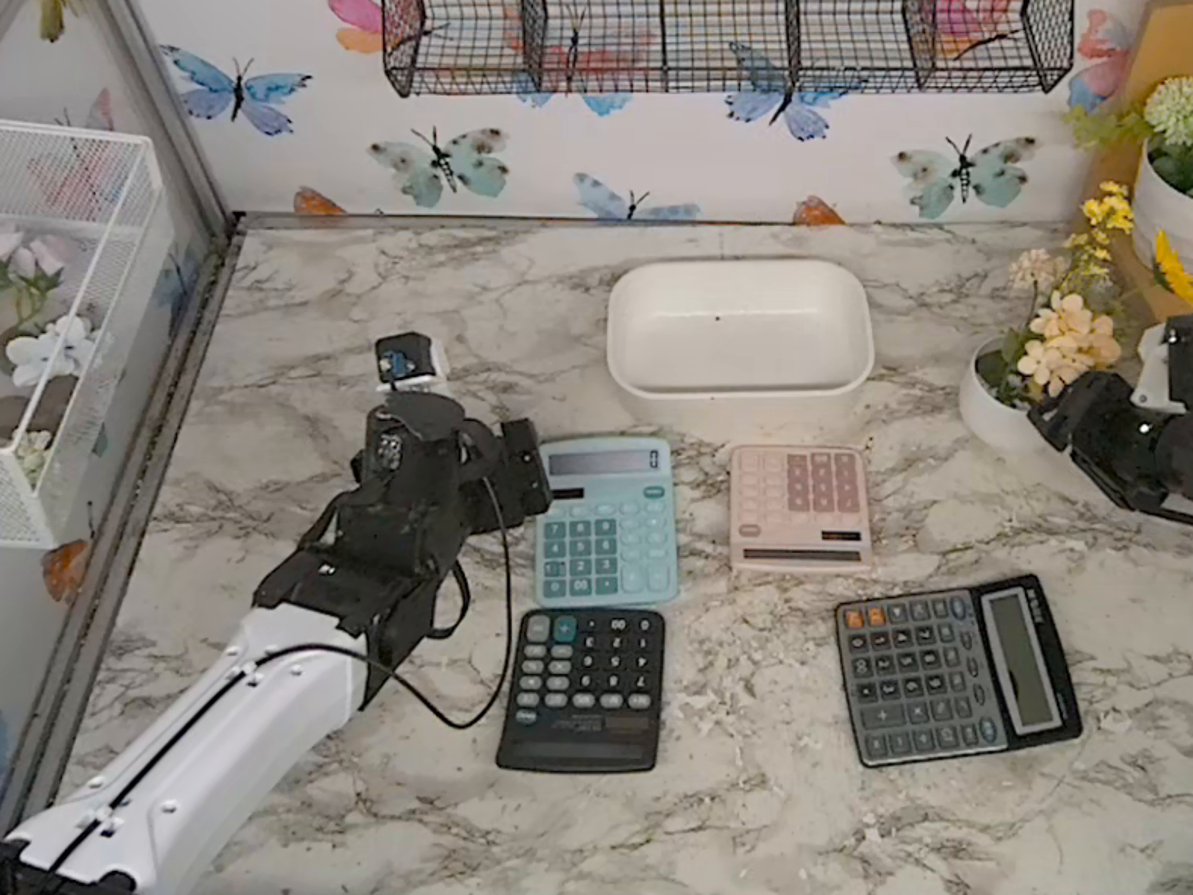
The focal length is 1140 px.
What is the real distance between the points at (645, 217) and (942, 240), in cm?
32.4
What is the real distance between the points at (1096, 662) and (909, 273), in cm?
43.6
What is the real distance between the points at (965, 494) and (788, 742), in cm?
28.0
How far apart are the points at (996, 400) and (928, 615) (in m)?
0.201
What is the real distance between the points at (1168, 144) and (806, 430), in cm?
41.8
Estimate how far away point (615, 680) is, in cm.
88.7
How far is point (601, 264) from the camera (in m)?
1.200
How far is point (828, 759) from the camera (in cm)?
87.4
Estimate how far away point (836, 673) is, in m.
0.912
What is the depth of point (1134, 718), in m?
0.895
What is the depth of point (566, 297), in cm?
117.2
